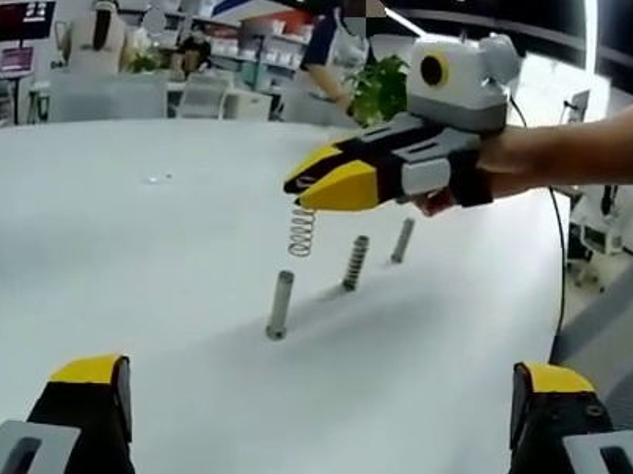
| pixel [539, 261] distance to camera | 50.2 centimetres |
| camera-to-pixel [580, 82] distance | 343.2 centimetres |
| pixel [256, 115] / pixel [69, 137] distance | 277.7 centimetres |
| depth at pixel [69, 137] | 63.0 centimetres |
